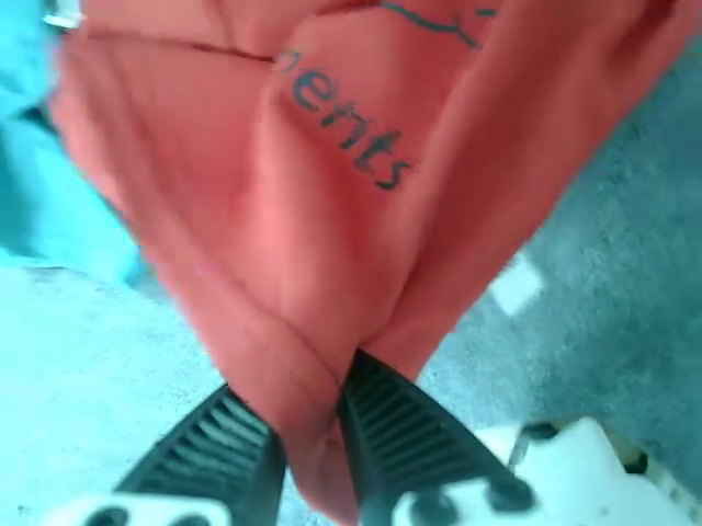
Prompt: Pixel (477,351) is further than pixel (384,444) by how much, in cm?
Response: 12.8

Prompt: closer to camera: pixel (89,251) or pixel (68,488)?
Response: pixel (89,251)

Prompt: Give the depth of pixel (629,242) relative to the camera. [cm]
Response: 20.1

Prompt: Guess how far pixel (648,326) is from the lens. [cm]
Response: 20.8

